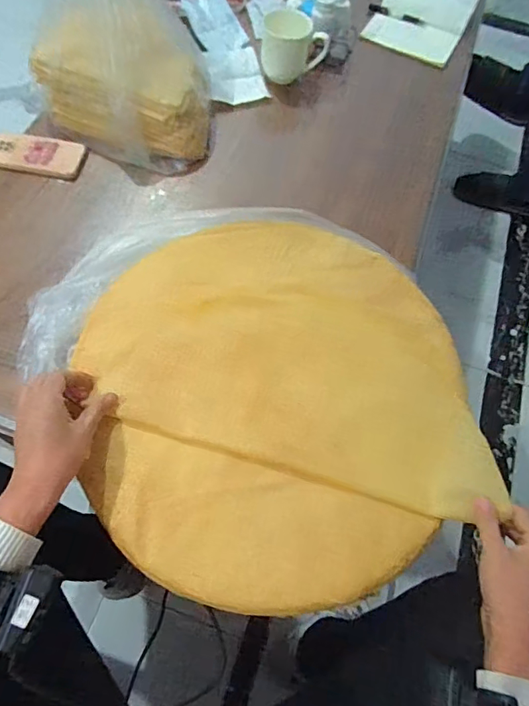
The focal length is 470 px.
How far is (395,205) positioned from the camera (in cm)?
84.4

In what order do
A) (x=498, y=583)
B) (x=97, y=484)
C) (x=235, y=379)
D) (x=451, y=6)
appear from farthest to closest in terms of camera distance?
(x=451, y=6), (x=235, y=379), (x=97, y=484), (x=498, y=583)

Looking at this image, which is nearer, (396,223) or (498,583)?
(498,583)

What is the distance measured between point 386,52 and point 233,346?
0.843 metres

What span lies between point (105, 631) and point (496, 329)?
4.020ft

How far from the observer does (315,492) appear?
0.566 m

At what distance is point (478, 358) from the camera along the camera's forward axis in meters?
1.298

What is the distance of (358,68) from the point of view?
1.022 metres

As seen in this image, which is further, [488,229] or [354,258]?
[488,229]

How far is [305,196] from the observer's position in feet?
2.813

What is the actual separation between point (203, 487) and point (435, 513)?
0.899 feet

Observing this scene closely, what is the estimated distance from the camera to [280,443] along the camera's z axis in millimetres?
583

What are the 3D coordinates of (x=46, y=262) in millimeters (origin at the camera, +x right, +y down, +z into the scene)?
(-353, -147, 754)

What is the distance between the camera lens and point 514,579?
0.489 metres

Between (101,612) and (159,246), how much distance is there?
2.509 ft

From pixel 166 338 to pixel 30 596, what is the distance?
331 mm

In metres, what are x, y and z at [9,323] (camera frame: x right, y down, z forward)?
(-0.389, -0.044, 0.709)

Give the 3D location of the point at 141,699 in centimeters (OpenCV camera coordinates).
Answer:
(-23.4, 65.8, 89.2)

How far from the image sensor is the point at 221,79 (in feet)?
3.098

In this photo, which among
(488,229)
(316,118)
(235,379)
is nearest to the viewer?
(235,379)

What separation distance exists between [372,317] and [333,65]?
0.685 meters

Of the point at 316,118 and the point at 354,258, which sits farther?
the point at 316,118

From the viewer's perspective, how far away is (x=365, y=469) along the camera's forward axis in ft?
1.912
